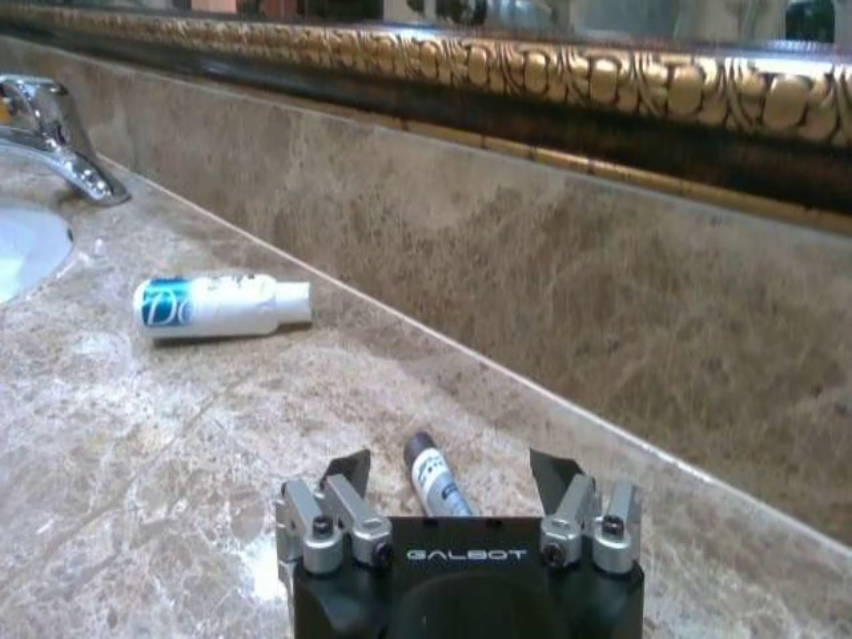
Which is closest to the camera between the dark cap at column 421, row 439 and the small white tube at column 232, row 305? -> The dark cap.
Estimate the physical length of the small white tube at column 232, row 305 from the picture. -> 14.0 cm.
